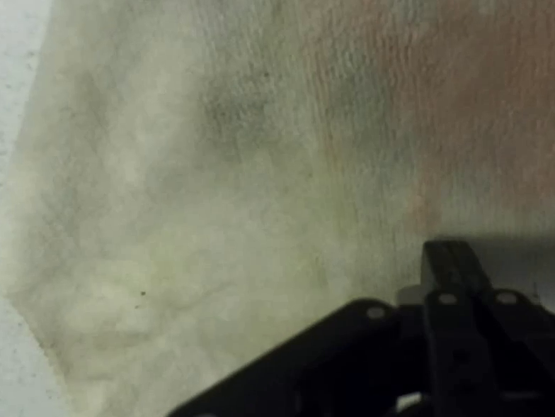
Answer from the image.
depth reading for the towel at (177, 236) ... 18.9 centimeters
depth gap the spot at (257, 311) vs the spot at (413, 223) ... 3.1 centimeters
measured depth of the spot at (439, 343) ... 9.9 centimeters
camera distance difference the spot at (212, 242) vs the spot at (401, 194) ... 2.5 centimeters
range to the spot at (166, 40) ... 16.0 centimeters
